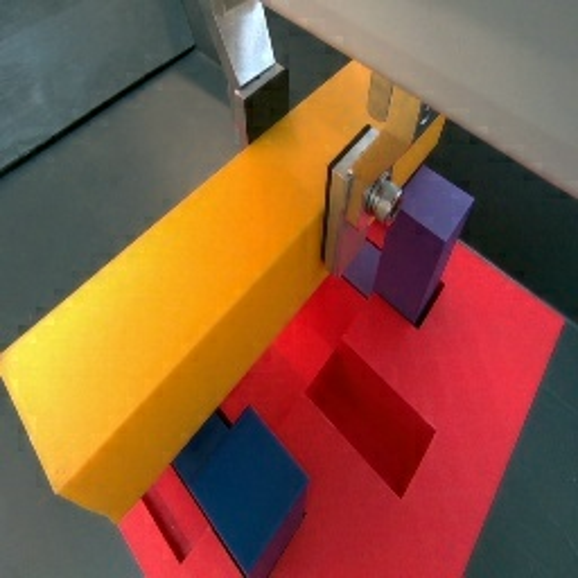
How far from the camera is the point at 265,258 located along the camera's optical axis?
0.353 ft

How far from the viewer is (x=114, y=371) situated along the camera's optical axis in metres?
0.089

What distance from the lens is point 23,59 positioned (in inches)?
14.30

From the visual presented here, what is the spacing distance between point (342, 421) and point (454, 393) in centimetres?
7.1

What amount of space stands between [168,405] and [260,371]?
116 millimetres

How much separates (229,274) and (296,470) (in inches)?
2.23

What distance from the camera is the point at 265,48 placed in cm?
12.7

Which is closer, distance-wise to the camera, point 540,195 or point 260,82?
point 260,82

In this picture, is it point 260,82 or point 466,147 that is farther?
point 466,147

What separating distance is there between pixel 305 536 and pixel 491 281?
163mm

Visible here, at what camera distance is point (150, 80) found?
42.8 centimetres

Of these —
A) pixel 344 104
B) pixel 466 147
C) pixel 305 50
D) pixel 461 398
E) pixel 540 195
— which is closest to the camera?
pixel 344 104

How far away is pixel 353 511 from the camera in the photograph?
16.5cm

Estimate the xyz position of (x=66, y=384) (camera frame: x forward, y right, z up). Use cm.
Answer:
(8.7, -5.4, -1.8)

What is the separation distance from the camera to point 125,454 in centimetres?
9.0

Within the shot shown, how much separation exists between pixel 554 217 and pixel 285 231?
240mm

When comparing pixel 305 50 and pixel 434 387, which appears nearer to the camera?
pixel 434 387

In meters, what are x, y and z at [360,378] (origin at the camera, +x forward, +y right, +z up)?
(0.213, 0.047, -0.041)

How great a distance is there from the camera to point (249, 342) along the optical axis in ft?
0.384

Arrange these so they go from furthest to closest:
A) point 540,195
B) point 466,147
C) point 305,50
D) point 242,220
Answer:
point 305,50
point 466,147
point 540,195
point 242,220

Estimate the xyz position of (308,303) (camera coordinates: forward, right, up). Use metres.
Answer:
(0.231, 0.017, -0.007)

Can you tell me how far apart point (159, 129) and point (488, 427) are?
0.366 metres

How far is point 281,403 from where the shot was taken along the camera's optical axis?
20.2cm
